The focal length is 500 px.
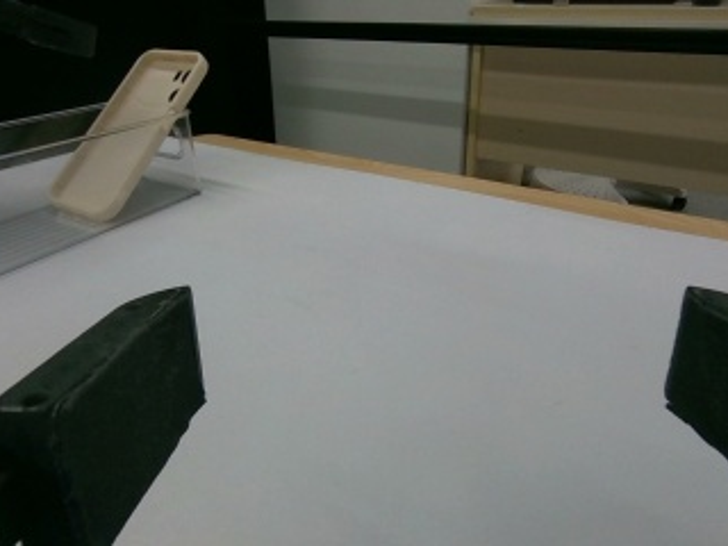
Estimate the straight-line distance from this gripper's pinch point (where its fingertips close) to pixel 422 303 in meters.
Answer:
0.177

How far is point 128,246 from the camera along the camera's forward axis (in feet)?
1.213

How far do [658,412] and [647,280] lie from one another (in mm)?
117

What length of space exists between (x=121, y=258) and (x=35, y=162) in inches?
5.09

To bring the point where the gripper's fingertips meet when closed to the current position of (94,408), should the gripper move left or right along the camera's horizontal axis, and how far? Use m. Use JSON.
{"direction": "left", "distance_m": 0.048}

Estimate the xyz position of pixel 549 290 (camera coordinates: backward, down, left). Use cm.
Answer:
(-29.4, 1.0, -11.2)

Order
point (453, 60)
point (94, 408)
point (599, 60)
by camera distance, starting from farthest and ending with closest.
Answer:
point (453, 60) → point (599, 60) → point (94, 408)

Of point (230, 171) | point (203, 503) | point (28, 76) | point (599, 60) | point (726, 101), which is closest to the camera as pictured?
point (203, 503)

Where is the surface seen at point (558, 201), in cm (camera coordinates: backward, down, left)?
(-47.3, -7.0, -19.0)

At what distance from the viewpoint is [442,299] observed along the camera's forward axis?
291 mm

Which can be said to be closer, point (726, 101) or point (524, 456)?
point (524, 456)

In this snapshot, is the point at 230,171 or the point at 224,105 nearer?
the point at 230,171

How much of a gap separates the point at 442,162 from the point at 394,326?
53.96 inches

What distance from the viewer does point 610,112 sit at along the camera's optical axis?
1264mm

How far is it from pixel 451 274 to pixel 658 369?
5.09 inches

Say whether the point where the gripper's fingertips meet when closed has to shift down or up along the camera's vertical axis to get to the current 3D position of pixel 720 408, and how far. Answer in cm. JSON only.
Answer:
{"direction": "down", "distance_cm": 1.7}

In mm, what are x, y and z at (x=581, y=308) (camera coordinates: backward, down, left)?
(-277, 20, -124)

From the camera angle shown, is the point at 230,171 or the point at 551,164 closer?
the point at 230,171

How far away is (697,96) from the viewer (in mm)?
1138

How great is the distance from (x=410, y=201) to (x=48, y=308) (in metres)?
0.272

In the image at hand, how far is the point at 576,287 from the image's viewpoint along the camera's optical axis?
0.965 ft

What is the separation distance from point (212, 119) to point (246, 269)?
1.225 metres

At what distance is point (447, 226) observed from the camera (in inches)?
14.96

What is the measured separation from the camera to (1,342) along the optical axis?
27.3 centimetres

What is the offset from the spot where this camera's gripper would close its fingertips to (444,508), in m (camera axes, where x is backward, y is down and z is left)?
(-0.061, 0.077, -0.014)

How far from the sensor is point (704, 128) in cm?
116.5

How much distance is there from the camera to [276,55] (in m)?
1.742
